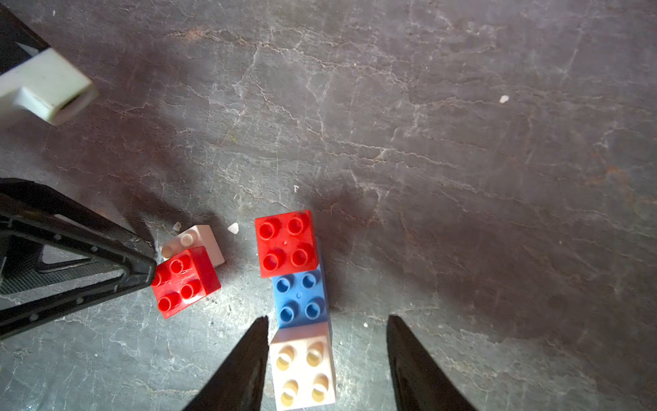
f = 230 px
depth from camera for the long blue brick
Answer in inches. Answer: Somewhere near 5.7 in.
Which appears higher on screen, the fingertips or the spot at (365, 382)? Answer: The fingertips are higher in the shot.
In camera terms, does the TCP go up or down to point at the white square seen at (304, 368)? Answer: Head down to aim at the white square seen at (304, 368).
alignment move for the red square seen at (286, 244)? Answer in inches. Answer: I'd say 0.9 in left and 0.4 in up.
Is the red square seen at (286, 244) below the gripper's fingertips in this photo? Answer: No.
